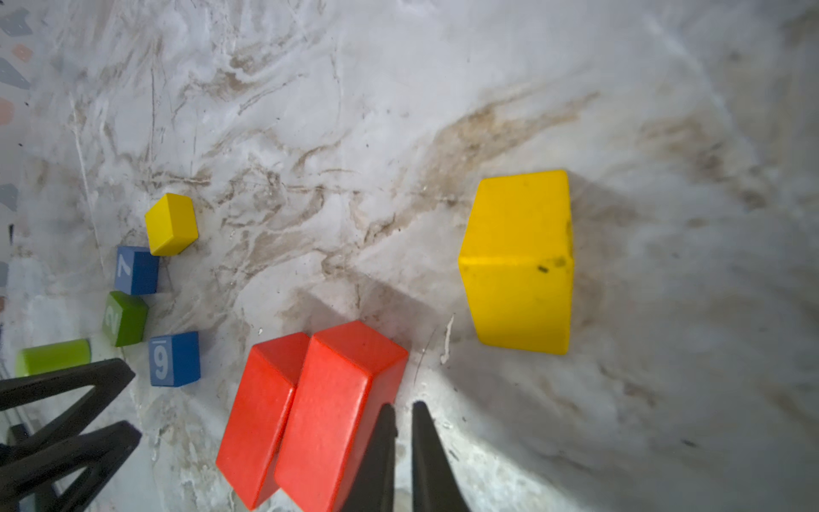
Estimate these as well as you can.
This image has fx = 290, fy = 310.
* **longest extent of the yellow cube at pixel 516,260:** 5.6 cm
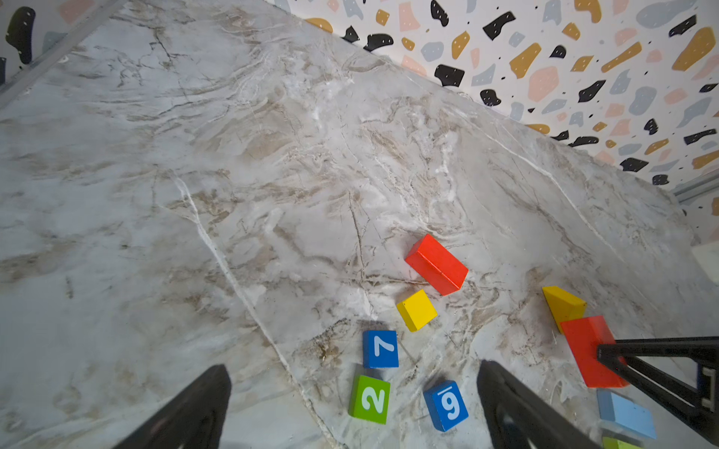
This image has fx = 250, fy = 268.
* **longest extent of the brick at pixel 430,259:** 6.5 cm
